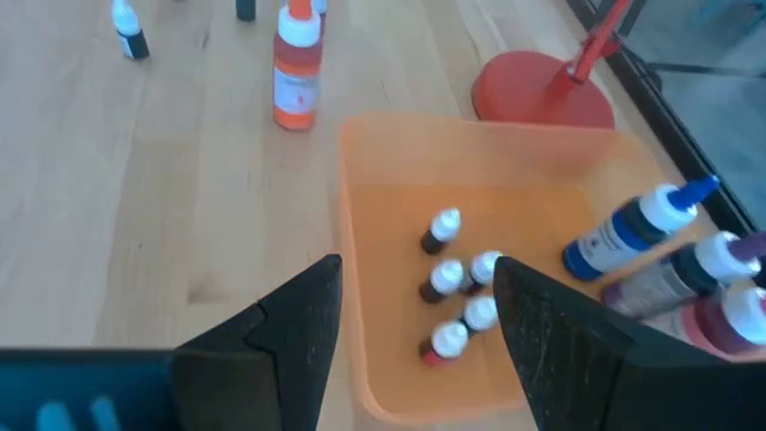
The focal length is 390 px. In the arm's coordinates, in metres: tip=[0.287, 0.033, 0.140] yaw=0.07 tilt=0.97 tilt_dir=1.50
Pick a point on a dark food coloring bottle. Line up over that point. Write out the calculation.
Dark food coloring bottle: pixel (445, 225)
Spot straight below the gripper: (353, 385)
Error right in the picture ≈ 0.055 m
Error up in the picture ≈ 0.097 m
Picture right, in the arm's axes = (cos(yaw), sin(yaw)) = (cos(0.07), sin(0.07)) = (0.998, 0.070)
Picture up, in the arm's axes = (-sin(yaw), cos(yaw)) = (-0.070, 0.998)
Move = error right · picture right + error up · picture up = 0.055 · (0.998, 0.070) + 0.097 · (-0.070, 0.998) = (0.048, 0.101) m
Goal = tip + move = (0.287, 0.033) + (0.048, 0.101) = (0.335, 0.134) m
Distance to move = √(0.048² + 0.101²) = 0.112 m
Lined up already (within 0.02 m)? 0.112 ≥ 0.02, so no
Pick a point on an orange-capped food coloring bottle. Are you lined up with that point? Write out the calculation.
Orange-capped food coloring bottle: pixel (299, 29)
Spot straight below the gripper: (353, 385)
Error right in the picture ≈ -0.057 m
Error up in the picture ≈ 0.198 m
Picture right, in the arm's axes = (cos(yaw), sin(yaw)) = (cos(0.07), sin(0.07)) = (0.998, 0.070)
Picture up, in the arm's axes = (-sin(yaw), cos(yaw)) = (-0.070, 0.998)
Move = error right · picture right + error up · picture up = -0.057 · (0.998, 0.070) + 0.198 · (-0.070, 0.998) = (-0.071, 0.194) m
Goal = tip + move = (0.287, 0.033) + (-0.071, 0.194) = (0.216, 0.227) m
Distance to move = √((-0.071)² + 0.194²) = 0.207 m
Lined up (within 0.02 m)? 0.207 ≥ 0.02, so no
